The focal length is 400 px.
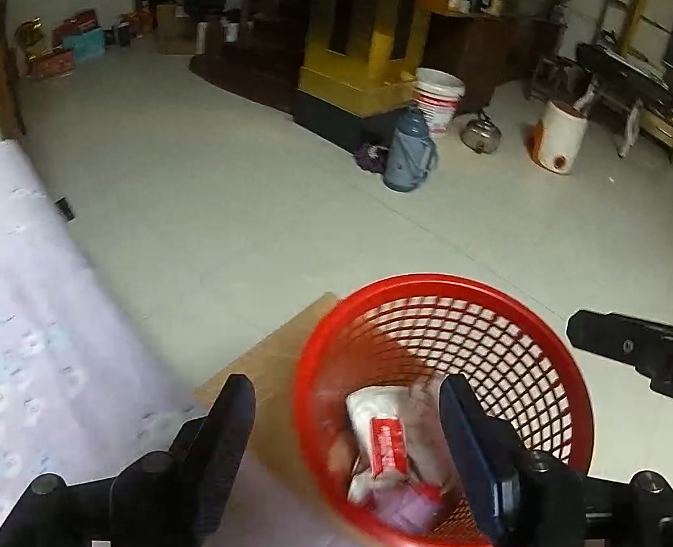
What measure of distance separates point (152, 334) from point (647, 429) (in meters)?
1.73

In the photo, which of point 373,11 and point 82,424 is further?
point 373,11

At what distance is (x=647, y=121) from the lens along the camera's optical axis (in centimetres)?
312.2

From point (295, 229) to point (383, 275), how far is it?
0.39 m

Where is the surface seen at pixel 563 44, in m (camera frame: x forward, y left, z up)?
(3.670, -2.687, 2.762)

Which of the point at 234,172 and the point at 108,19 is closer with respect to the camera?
the point at 234,172

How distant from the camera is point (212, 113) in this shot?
86.56 inches

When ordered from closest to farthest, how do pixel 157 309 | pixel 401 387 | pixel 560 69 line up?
1. pixel 401 387
2. pixel 157 309
3. pixel 560 69

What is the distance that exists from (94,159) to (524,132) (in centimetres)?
276.6

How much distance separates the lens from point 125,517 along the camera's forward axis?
2.26 inches

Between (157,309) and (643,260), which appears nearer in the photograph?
(157,309)

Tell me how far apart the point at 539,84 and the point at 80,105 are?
3944mm

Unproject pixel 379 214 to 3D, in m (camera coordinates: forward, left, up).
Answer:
(1.657, -0.176, 0.246)

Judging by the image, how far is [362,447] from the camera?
0.34 m

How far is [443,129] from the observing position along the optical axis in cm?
223.8

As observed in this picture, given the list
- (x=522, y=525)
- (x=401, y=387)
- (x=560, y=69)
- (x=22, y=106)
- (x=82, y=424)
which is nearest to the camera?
(x=522, y=525)

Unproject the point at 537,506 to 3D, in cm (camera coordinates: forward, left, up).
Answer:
(6.1, -3.9, -4.5)

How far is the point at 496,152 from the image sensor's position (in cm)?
222.4

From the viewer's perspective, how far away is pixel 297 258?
1434 millimetres

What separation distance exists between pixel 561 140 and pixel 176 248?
2.16m

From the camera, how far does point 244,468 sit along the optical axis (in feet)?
0.71

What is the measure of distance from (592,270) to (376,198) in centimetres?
106.7

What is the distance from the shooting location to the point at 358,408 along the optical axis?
13.57 inches
